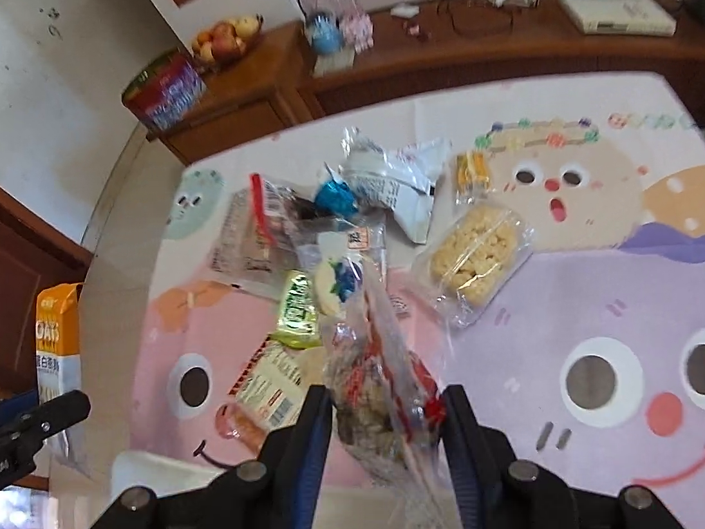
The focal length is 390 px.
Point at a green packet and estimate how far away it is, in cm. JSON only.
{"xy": [295, 331], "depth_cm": 32.1}
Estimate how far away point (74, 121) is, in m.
1.522
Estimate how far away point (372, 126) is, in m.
0.425
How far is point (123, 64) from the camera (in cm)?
178.7
